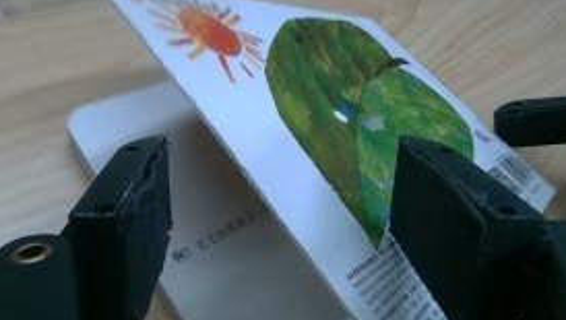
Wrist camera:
range the spot at pixel [23, 184] to the white page near [234, 290] - 80 millimetres
depth order the white page near [234, 290] vs the spot at pixel [69, 252] - farther - the white page near [234, 290]
larger camera distance the spot at pixel [387, 112] or the spot at pixel [461, 203] - the spot at pixel [387, 112]
